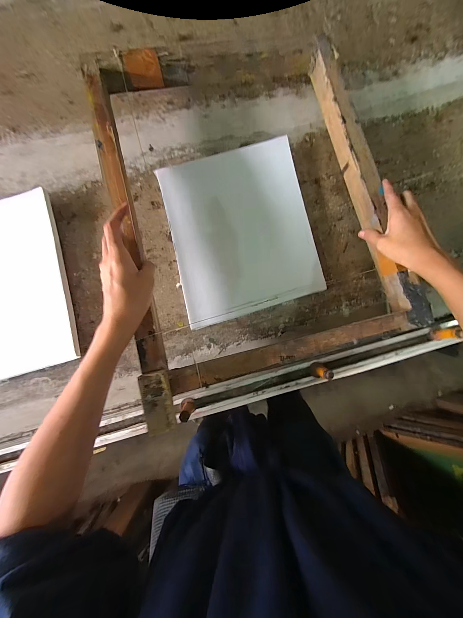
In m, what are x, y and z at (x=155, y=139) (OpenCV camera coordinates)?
(-0.134, -0.299, 0.428)

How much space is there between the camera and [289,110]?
0.441 meters

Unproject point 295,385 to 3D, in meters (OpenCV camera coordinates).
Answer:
(0.092, 0.110, 0.350)

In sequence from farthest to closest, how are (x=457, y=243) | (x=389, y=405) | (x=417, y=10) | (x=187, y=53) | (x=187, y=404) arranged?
1. (x=389, y=405)
2. (x=417, y=10)
3. (x=457, y=243)
4. (x=187, y=53)
5. (x=187, y=404)

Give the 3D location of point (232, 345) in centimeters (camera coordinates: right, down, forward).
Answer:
(0.1, 5.8, 38.7)

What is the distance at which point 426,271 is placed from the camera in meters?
0.297

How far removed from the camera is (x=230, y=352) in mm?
386

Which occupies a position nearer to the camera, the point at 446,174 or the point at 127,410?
the point at 127,410

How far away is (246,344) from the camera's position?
38.8 centimetres

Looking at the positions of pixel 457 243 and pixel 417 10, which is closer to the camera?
pixel 457 243

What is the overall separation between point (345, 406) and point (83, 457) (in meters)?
1.214

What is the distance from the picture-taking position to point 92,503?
1.052m

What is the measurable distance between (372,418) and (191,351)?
46.93 inches

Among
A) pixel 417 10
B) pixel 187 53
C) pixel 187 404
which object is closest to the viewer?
pixel 187 404

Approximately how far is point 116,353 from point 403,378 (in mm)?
1427

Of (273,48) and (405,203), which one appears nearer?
(405,203)

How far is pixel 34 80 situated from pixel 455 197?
77.5cm

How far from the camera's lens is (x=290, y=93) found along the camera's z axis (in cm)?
44.6

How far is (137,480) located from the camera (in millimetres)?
1138

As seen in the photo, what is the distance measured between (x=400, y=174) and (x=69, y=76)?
612 millimetres

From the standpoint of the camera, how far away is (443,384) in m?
1.178

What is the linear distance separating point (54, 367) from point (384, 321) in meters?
0.493

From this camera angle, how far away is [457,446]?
2.887 ft
